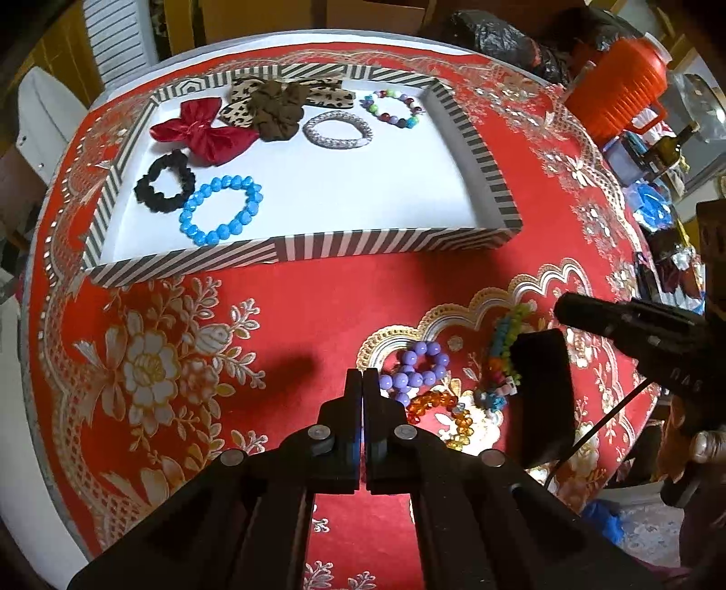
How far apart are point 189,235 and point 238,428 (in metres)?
0.134

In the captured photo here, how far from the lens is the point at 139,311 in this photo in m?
0.150

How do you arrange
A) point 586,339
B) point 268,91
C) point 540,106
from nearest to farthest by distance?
1. point 268,91
2. point 586,339
3. point 540,106

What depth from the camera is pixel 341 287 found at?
18.4 centimetres

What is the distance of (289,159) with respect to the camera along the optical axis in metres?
0.205

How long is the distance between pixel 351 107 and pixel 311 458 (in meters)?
0.303

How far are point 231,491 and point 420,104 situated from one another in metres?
0.374

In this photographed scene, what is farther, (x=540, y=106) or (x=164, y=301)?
(x=540, y=106)

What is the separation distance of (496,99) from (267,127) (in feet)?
1.258

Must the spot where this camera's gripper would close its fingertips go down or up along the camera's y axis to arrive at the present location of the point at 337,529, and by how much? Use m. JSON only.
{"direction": "down", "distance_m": 0.110}

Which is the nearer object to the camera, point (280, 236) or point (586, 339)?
point (280, 236)

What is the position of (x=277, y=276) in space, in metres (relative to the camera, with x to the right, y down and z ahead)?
(-0.057, -0.019, 0.177)

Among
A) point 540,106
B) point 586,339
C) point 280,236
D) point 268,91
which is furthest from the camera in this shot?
point 540,106

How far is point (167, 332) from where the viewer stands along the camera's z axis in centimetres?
15.1

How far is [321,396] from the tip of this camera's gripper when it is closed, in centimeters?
4.5

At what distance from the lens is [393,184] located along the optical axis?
8.54 inches

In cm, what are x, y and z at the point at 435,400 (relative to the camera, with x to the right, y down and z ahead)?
(4.7, 6.3, 17.0)

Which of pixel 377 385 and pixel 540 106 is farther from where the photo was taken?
pixel 540 106

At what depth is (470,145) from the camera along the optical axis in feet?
0.742

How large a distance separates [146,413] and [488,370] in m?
0.243

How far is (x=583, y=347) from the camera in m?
0.215

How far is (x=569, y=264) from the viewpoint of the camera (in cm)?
24.3

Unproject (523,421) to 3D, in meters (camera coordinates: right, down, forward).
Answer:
(0.123, 0.090, 0.176)

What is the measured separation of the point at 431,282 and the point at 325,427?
143 millimetres

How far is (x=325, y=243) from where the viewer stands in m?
0.161

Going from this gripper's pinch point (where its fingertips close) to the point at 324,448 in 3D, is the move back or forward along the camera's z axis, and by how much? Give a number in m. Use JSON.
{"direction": "back", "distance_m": 0.057}

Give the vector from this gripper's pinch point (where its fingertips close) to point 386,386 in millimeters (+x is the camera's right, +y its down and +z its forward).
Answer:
(14, 15, 36)
